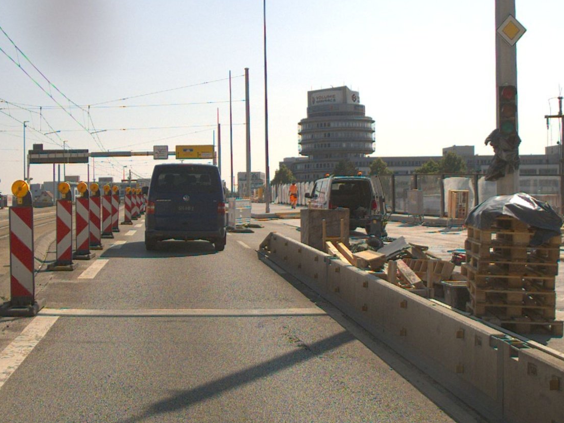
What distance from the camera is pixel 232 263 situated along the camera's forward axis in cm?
1597

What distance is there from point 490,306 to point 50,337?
15.1ft

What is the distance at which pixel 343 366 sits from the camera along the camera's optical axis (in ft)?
23.5

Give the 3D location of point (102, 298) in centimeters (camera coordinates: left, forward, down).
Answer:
(240, 1087, 111)

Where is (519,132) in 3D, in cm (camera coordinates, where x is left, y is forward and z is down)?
(-412, 1463, -132)

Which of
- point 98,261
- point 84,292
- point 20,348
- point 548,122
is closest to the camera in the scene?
point 20,348

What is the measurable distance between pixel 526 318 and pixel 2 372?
5.95 metres

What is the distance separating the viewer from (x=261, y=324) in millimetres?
9191

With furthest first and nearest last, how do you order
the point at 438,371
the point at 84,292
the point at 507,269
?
1. the point at 84,292
2. the point at 507,269
3. the point at 438,371

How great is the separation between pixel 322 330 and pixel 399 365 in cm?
181

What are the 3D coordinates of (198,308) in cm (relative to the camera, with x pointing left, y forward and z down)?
(102, 1008, 114)

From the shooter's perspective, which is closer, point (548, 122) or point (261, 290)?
point (261, 290)

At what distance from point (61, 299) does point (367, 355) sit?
15.2 ft

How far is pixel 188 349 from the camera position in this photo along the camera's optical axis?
7625 mm

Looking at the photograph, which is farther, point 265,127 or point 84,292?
point 265,127

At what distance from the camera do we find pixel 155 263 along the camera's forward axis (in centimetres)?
1570

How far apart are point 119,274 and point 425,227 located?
22.5 meters

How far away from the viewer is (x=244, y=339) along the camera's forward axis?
27.2 ft

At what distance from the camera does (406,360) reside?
24.0 feet

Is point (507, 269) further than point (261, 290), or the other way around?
point (261, 290)

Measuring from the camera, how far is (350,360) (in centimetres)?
735

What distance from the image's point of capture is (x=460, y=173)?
36.2 metres

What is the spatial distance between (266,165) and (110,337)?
39894 millimetres
